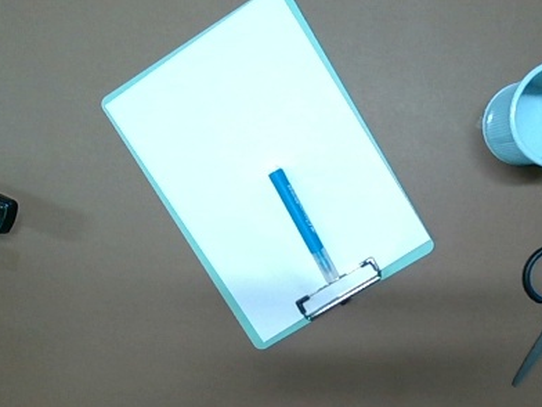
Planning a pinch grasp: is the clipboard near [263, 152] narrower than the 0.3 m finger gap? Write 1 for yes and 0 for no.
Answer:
1
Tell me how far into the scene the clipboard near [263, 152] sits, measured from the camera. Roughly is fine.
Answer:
55 cm.
